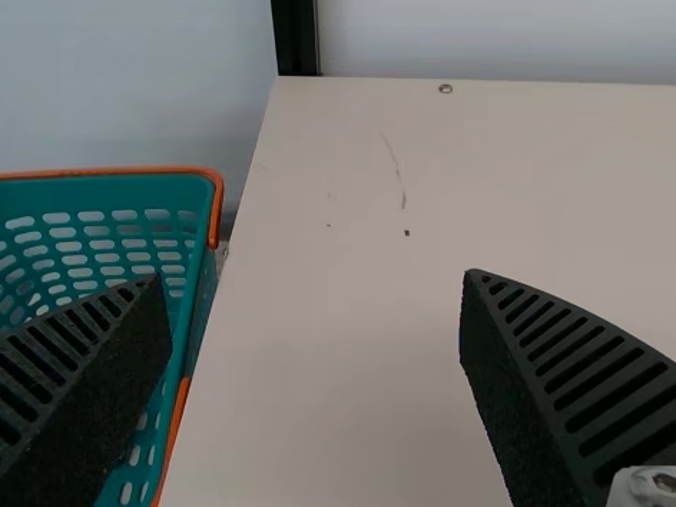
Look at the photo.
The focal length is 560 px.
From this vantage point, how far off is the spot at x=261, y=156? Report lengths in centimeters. about 47.1 centimetres
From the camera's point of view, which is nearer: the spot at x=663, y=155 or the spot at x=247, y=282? the spot at x=247, y=282
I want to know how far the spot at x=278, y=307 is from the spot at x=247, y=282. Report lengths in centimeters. about 3.1 centimetres
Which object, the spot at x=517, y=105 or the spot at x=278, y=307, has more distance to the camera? the spot at x=517, y=105
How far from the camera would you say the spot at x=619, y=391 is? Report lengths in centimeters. about 8.7 centimetres
